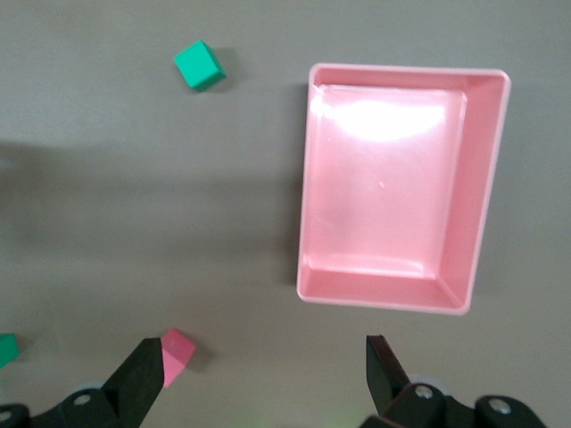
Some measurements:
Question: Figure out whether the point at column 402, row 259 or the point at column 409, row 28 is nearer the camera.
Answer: The point at column 409, row 28.

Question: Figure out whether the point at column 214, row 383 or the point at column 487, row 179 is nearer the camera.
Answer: The point at column 487, row 179.

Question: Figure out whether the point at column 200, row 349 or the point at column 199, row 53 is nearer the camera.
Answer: The point at column 199, row 53.

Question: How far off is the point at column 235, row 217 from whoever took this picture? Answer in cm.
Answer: 58.4 cm.

